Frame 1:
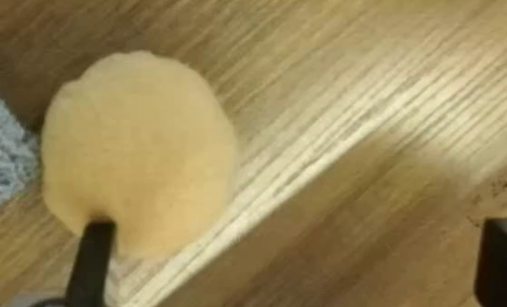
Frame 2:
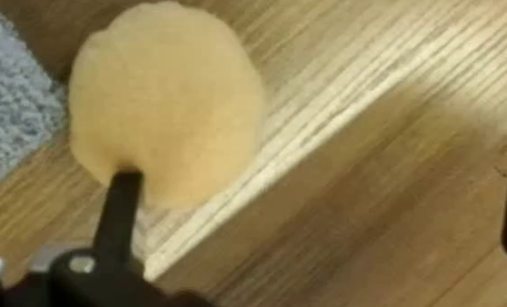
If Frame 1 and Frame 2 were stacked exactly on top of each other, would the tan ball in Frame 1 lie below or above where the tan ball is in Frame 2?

Below.

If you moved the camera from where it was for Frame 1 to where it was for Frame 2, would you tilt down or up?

Down.

